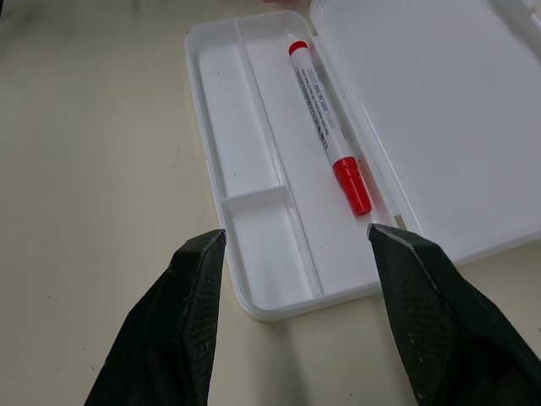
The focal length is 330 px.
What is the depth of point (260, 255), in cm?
17.3
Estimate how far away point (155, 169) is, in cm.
19.5
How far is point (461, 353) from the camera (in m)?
0.060
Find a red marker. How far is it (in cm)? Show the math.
Pixel: (325, 128)
Endpoints: (318, 134), (339, 125)
Span in the image = √((339 - 318)² + (134 - 125)²) = 23 px
Actual span ≈ 1.3 cm
Depth = focal length · actual span / span in the image = 330 · 1.3 / 23 = 18.7 cm
